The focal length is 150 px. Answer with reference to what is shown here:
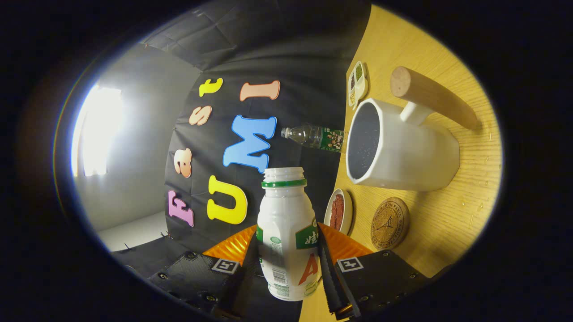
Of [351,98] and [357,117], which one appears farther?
[351,98]

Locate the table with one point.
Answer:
(447, 223)

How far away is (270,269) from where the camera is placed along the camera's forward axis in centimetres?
9.7

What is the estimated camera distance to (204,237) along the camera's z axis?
29.87 inches

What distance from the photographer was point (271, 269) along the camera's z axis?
0.096m

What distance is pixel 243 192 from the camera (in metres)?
0.750

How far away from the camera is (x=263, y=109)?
77.2 centimetres

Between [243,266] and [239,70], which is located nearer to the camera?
[243,266]

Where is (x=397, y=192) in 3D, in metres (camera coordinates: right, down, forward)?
(0.136, 0.037, 0.149)

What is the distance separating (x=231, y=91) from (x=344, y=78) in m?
0.725

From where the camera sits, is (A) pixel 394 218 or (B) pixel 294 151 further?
(B) pixel 294 151

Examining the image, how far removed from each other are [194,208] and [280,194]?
0.977 m

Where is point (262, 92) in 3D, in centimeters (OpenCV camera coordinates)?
(-17.4, -51.1, 76.8)

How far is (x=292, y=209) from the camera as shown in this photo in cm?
10.2

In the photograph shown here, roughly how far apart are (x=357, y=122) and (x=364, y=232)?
19.8cm

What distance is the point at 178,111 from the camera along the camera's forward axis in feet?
2.842

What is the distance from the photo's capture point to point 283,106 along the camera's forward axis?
0.756 m

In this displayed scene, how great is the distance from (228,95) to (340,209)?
0.981 meters
